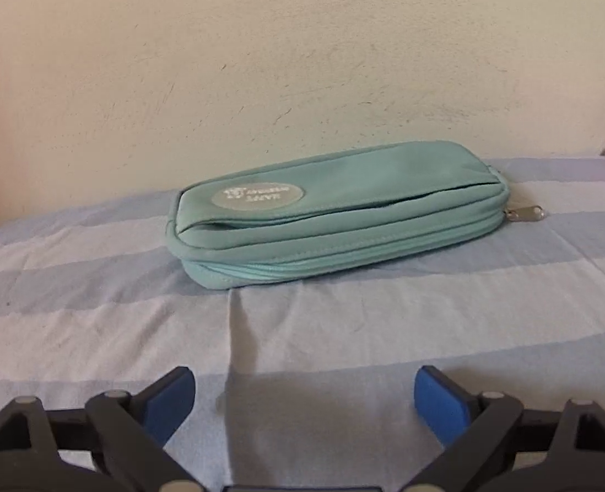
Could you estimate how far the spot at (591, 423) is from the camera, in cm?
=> 7.5 centimetres
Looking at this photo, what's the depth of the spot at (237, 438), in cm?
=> 14.5 centimetres
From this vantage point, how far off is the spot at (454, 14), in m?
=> 0.301 metres
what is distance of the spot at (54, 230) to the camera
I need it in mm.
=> 341 millimetres
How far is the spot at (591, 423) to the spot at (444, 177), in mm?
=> 202 millimetres
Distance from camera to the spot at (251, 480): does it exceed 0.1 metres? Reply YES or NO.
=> YES
